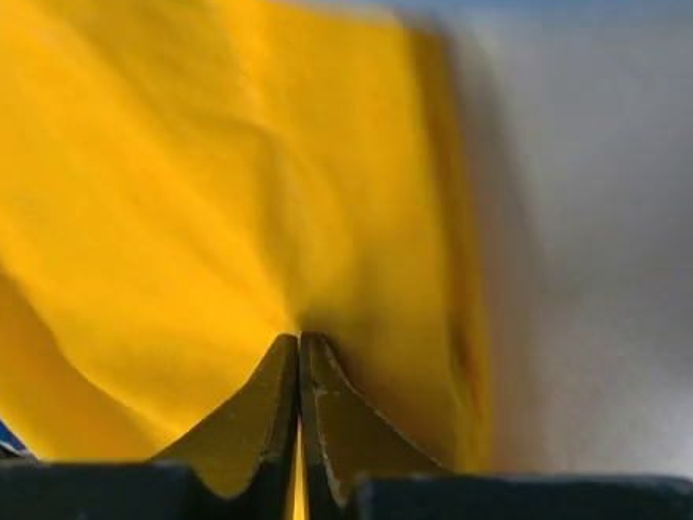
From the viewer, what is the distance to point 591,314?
0.318ft

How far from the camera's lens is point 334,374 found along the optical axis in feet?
0.375

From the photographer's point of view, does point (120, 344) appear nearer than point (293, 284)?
No

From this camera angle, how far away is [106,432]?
0.816 ft

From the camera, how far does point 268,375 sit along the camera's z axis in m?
0.112

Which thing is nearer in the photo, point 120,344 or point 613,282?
point 613,282

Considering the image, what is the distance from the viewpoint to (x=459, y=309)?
0.114m

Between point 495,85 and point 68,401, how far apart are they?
0.229 m

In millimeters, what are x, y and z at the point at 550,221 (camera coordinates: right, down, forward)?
(30, -6, 92)

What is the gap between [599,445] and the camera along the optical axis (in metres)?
0.112

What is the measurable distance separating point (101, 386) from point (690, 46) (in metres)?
0.233

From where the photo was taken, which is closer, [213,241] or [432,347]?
[432,347]

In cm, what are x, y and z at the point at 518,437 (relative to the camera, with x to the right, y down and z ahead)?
(3.4, 3.5, 12.4)

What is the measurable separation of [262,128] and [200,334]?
7.7 cm

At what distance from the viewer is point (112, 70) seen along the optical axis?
0.140 metres

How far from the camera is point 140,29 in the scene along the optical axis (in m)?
0.131

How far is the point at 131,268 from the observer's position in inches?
7.25

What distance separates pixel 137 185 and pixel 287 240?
50 mm

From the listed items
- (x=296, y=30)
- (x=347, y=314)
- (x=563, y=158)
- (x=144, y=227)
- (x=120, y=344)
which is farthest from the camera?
(x=120, y=344)

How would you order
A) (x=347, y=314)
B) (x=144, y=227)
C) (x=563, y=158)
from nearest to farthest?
(x=563, y=158)
(x=347, y=314)
(x=144, y=227)

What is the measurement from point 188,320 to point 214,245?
39 millimetres

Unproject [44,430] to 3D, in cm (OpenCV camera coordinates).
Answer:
(-12.5, 7.1, 24.8)
